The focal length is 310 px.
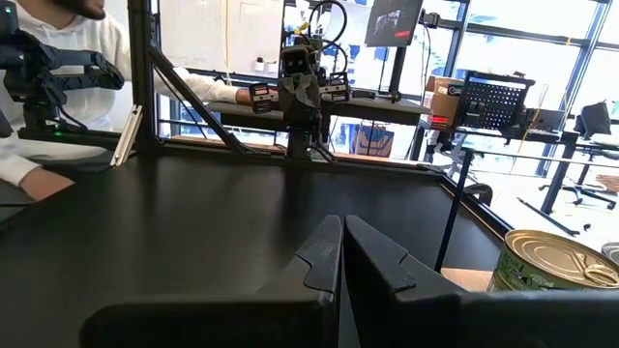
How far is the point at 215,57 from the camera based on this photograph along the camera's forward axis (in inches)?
107.60

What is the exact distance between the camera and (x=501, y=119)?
8.519 ft

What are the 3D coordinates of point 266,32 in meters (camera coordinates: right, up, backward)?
(-0.396, 1.200, -2.634)

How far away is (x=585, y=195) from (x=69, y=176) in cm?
454.6

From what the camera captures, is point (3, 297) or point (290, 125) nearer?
point (3, 297)

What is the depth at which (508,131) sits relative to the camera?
8.575ft

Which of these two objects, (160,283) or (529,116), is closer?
(160,283)

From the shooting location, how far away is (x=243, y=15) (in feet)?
8.555

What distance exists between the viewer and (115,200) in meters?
0.485

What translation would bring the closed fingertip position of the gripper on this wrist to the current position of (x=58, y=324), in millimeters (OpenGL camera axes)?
(-228, -109, -156)

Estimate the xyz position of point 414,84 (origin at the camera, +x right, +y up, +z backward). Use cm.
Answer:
(97.0, 87.2, -302.2)

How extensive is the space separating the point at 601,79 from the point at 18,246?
4.253 m

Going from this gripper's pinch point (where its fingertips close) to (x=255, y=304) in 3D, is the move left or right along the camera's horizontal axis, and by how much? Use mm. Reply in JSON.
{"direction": "left", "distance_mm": 17}

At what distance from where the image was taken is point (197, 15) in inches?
103.87

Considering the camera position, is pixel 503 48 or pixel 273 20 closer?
pixel 273 20

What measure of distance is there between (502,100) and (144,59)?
8.849 feet

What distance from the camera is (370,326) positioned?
74 mm

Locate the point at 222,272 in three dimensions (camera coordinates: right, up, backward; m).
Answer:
(-0.103, -0.110, -0.357)

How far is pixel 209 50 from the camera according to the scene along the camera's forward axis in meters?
2.720

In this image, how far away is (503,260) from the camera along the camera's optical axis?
0.279m

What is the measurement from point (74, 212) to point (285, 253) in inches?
12.00

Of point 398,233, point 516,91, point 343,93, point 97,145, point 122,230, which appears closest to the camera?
point 122,230

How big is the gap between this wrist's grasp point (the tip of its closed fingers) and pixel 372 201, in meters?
0.518

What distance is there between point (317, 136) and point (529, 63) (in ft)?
10.910

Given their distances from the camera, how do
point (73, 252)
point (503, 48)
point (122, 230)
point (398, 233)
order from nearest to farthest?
point (73, 252) → point (122, 230) → point (398, 233) → point (503, 48)

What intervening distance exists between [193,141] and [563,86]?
12.272 ft

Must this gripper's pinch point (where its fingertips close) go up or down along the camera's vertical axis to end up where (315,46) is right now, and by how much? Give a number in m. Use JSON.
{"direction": "up", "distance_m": 0.273}
